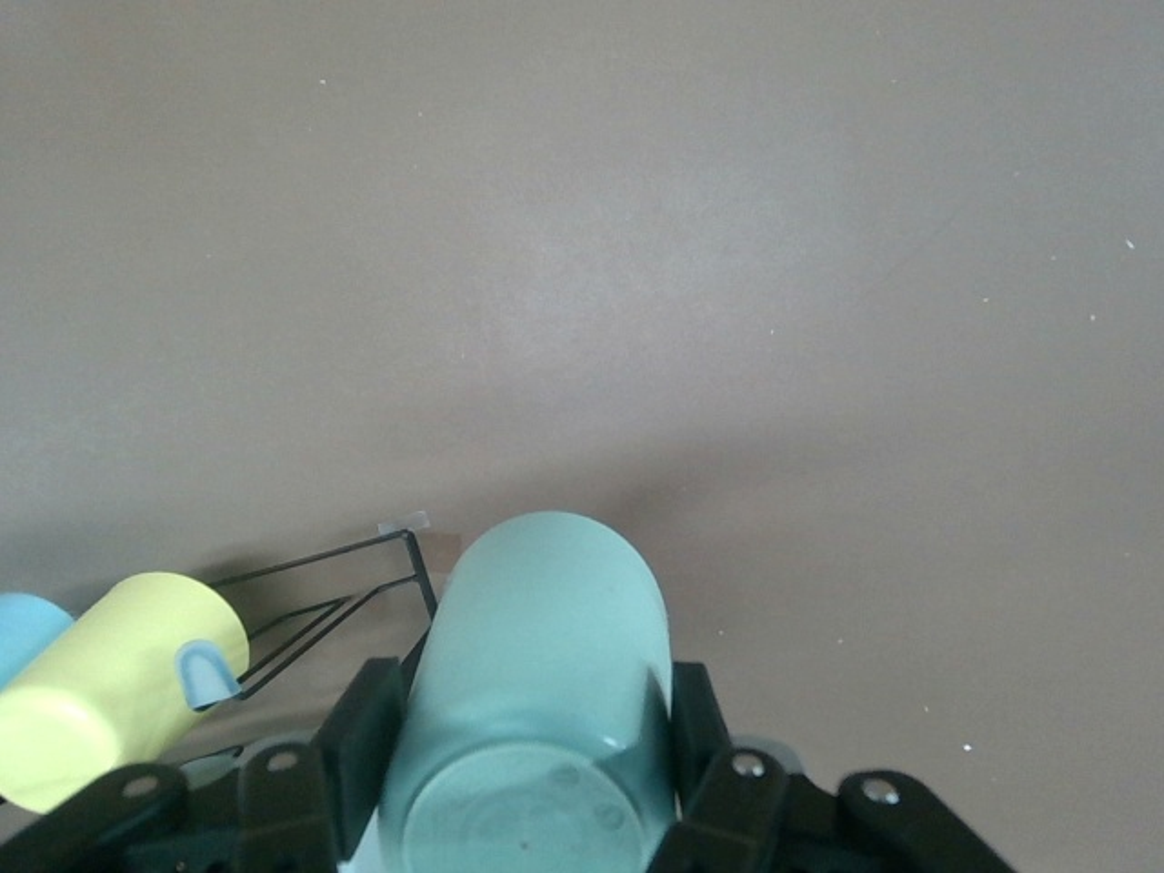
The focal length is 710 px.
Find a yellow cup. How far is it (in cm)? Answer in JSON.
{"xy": [95, 708], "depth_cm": 26.7}
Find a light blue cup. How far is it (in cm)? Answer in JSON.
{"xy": [531, 762], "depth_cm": 11.8}
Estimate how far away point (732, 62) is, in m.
0.377
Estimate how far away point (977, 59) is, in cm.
37.1
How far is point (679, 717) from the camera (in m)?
0.131
